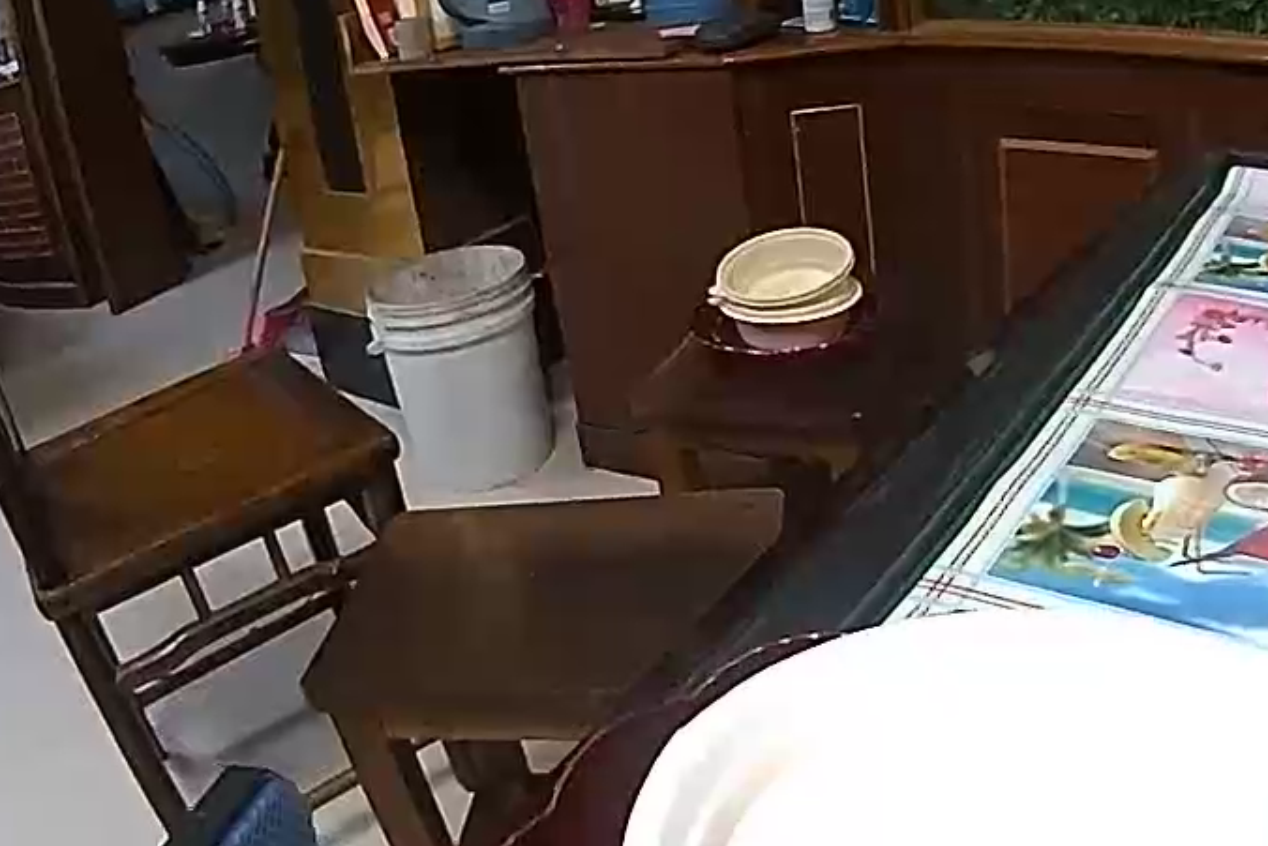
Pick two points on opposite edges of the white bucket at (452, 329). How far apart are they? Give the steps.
Actual size ≈ 26.5 cm
Edges: (394, 386), (537, 355)
Apparent size = √((537 - 394)² + (386 - 355)²) = 146 px
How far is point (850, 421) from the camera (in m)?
1.127
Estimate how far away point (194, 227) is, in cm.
365.8
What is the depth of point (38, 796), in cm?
135.0
